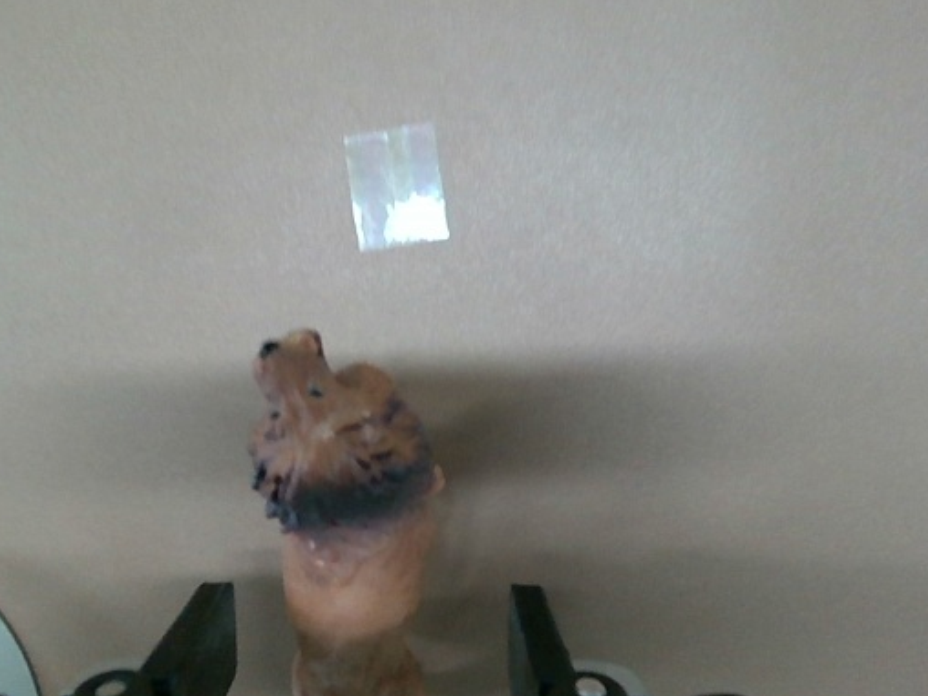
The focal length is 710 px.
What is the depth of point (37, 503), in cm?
19.3
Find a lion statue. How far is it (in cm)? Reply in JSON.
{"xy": [344, 534], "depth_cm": 12.6}
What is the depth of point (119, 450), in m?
0.190
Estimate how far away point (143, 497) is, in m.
0.191
